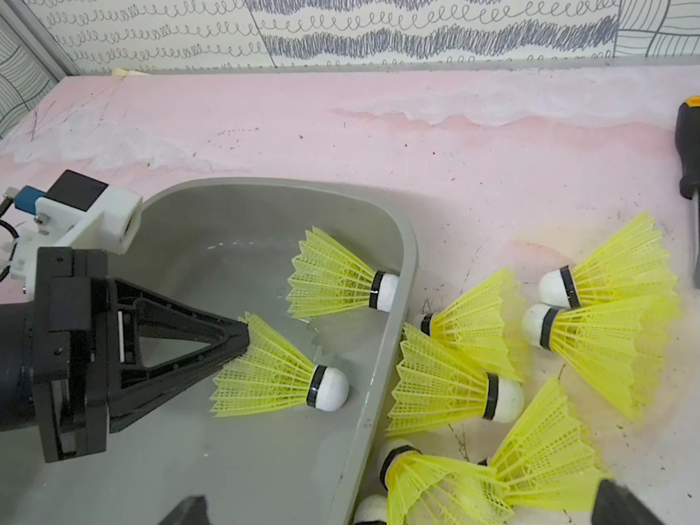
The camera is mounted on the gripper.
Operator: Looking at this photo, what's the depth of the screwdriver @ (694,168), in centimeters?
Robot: It's about 30.9 cm away.
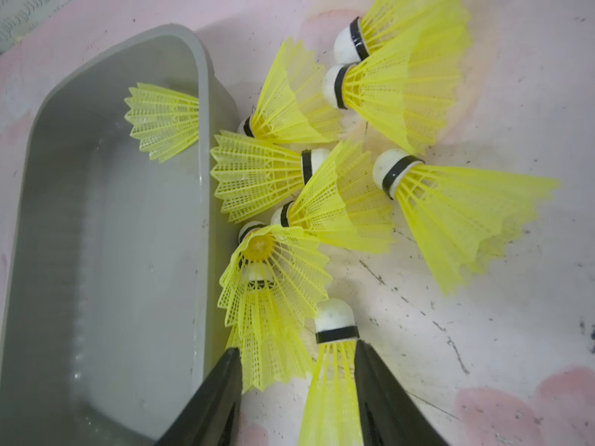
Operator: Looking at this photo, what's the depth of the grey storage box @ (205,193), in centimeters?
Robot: It's about 15.0 cm away.
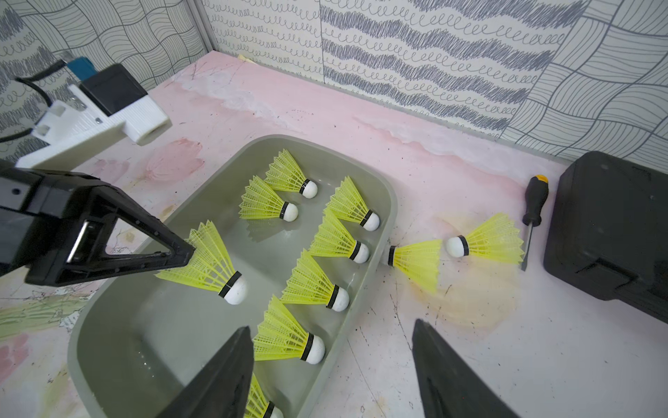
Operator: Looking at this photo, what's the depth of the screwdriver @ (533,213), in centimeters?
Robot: It's about 33.8 cm away.
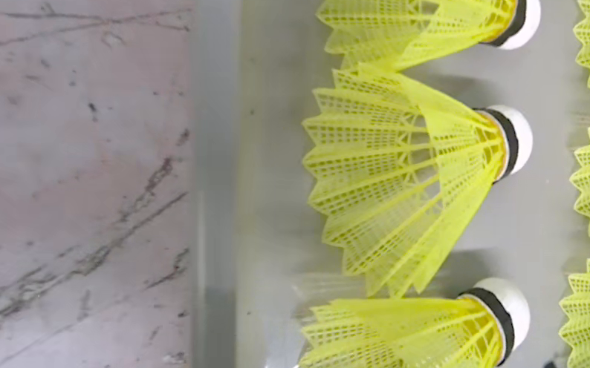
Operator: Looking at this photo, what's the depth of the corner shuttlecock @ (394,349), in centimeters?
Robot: It's about 14.7 cm away.
